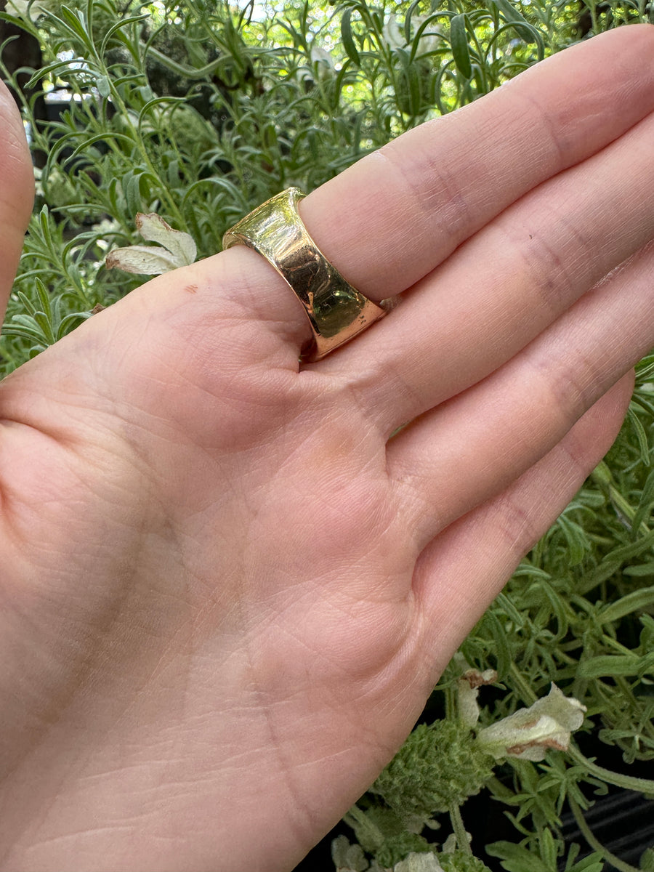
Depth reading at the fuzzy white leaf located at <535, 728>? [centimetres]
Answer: 21.0 centimeters
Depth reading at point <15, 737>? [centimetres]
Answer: 17.8 centimeters
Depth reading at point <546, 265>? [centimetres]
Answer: 20.3 centimeters
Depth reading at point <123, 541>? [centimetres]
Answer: 18.2 centimeters
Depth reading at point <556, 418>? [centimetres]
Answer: 20.7 centimeters
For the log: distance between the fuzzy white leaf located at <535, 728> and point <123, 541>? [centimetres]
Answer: 8.3 centimeters
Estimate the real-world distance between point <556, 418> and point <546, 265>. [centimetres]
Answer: 2.7 centimeters
